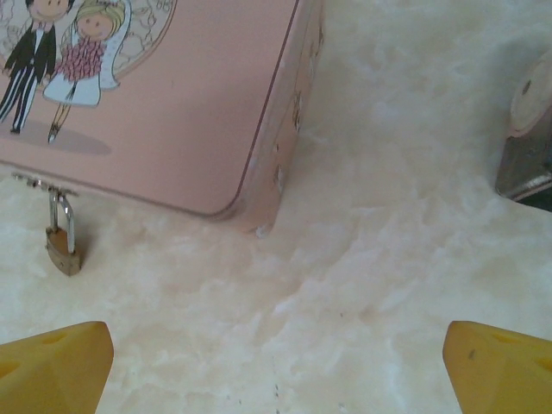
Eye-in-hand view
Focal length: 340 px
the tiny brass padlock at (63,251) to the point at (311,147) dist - 0.186 m
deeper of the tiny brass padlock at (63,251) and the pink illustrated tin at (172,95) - the tiny brass padlock
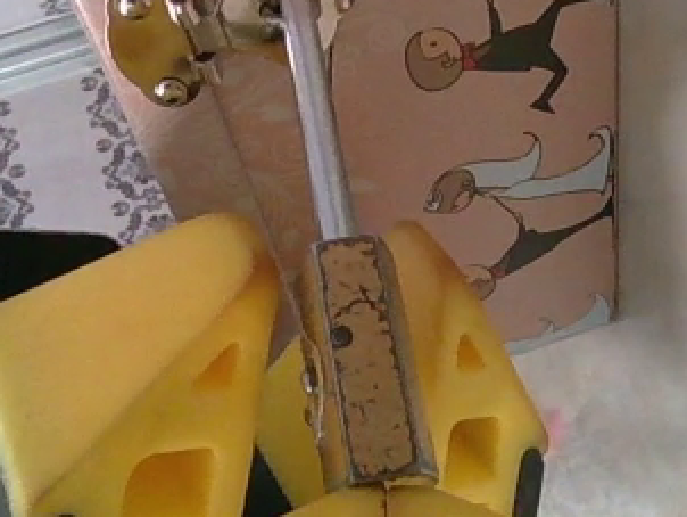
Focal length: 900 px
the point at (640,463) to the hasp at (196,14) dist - 0.174 m
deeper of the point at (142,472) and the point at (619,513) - the point at (619,513)
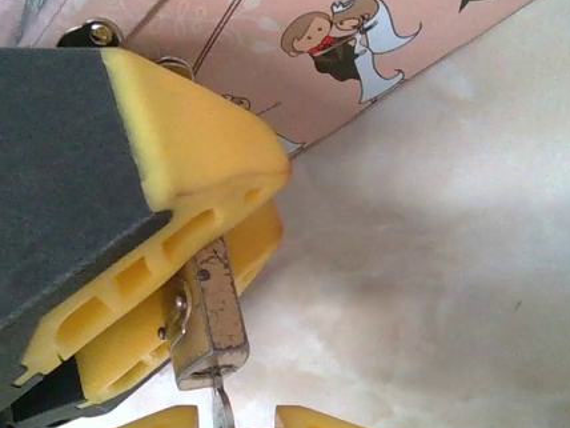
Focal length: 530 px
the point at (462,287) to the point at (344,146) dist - 0.059 m
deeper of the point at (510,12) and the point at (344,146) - the point at (344,146)
